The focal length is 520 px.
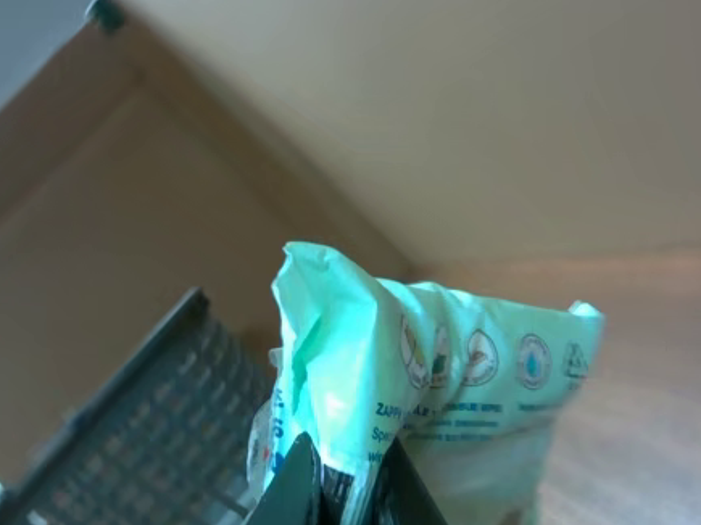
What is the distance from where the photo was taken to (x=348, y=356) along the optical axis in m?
0.083

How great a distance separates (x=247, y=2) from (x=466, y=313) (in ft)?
2.211

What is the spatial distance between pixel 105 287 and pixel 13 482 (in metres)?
0.495

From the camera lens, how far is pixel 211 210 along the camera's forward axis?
99.1 cm

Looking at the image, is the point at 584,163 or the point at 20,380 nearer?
the point at 584,163

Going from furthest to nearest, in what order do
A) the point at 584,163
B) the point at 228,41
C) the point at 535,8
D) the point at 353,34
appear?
the point at 228,41 > the point at 353,34 > the point at 584,163 > the point at 535,8

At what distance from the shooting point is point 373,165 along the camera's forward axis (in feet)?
2.604

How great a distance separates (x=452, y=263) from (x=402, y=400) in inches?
31.85

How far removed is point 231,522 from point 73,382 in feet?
1.724

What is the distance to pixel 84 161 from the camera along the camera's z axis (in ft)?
3.112

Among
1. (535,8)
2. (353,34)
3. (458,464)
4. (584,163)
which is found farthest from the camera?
(353,34)

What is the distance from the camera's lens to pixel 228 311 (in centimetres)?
100.2

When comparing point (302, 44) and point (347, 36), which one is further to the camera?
point (302, 44)

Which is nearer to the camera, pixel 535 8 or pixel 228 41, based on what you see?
pixel 535 8

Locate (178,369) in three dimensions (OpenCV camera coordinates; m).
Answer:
(-0.185, 0.115, 0.559)

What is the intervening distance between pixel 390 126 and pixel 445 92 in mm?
143

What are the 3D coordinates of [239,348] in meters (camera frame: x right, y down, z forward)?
(-0.139, 0.108, 0.654)

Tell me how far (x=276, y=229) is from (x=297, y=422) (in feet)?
3.074

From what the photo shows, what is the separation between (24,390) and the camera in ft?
3.078

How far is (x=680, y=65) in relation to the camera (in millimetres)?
319

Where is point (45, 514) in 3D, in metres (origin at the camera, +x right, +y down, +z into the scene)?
(-0.314, 0.260, 0.533)

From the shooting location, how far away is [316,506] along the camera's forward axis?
2.82 inches

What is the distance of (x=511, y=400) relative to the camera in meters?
0.105
